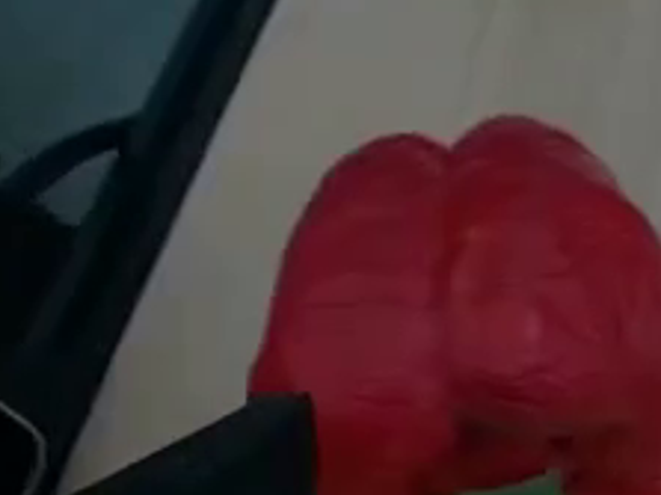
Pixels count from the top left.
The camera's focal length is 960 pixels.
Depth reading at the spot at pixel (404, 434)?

12.7 cm

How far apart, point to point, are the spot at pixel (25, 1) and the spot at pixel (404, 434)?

158.9 cm

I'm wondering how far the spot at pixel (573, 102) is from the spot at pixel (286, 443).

13.7 cm

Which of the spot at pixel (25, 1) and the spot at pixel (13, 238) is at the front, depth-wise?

the spot at pixel (13, 238)

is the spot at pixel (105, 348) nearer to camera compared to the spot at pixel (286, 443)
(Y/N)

N

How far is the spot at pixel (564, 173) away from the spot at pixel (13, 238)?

11.8 cm

